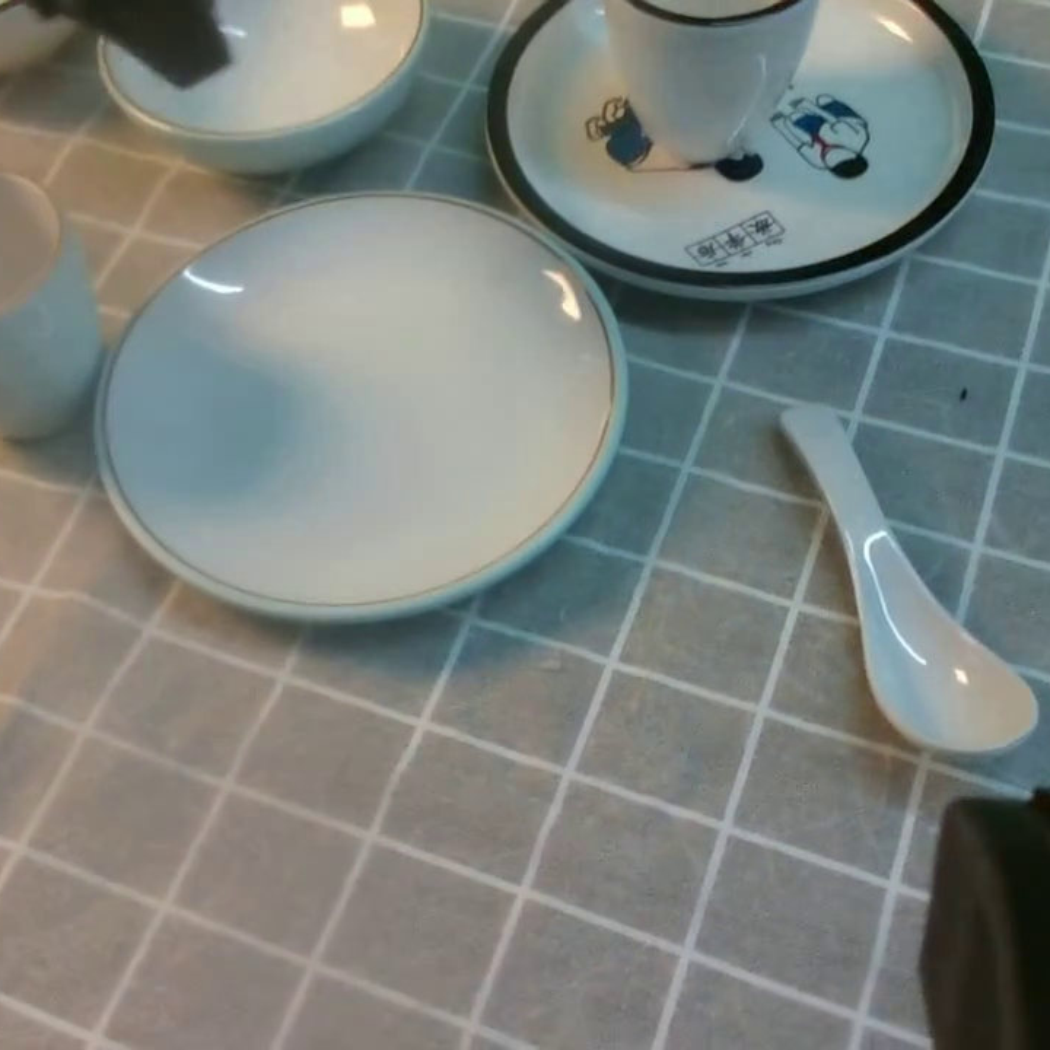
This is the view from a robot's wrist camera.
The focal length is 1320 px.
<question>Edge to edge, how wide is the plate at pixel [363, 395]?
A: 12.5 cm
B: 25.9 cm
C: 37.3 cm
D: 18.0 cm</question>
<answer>D</answer>
